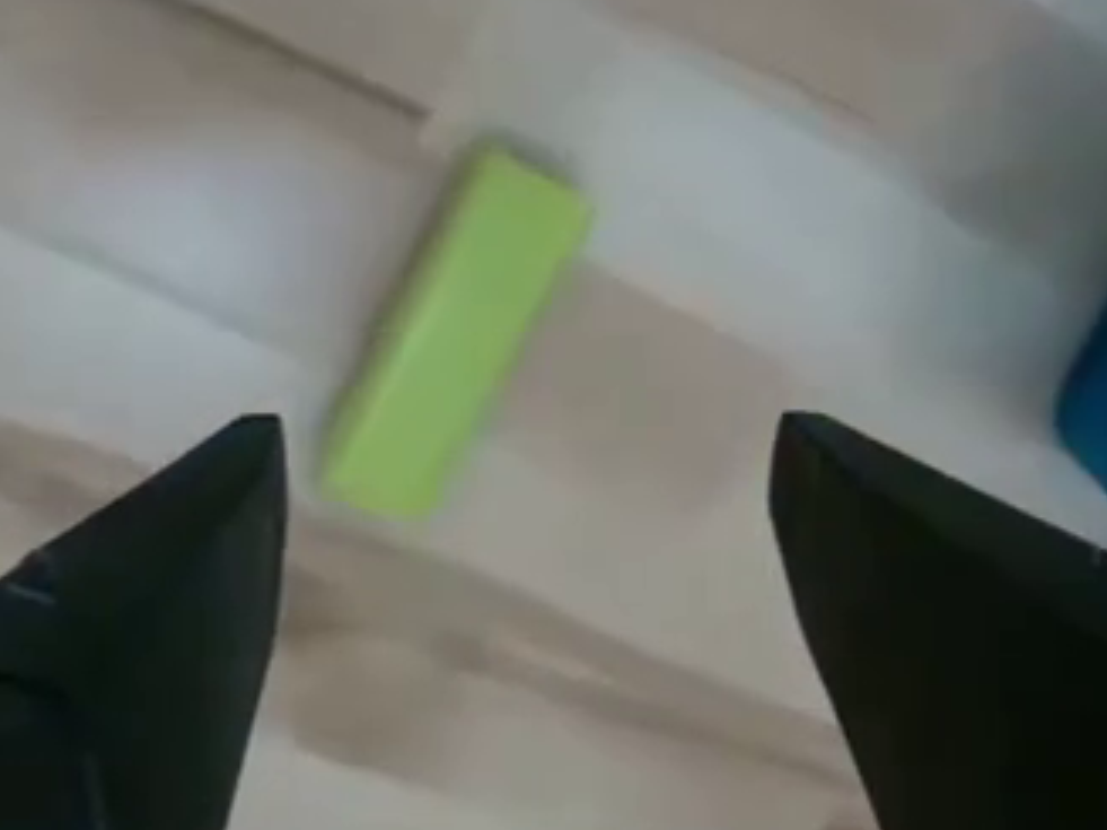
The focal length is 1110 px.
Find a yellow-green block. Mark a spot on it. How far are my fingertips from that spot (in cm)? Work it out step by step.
Where the fingertips would meet: at (558, 470), depth: about 10.9 cm
Yellow-green block: at (506, 242), depth: about 22.2 cm
Forward = object depth - fingertip depth = 22.2 - 10.9 = 11.3 cm
Right of the fingertips: about 0.0 cm
Down from the fingertips: about -2.7 cm
Total distance = sqrt(forward^2 + right^2 + down^2) = sqrt(11.3^2 + 0.0^2 + (-2.7)^2) = 11.6 cm
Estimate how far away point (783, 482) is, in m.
0.107
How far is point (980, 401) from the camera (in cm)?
25.5
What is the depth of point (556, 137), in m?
0.230
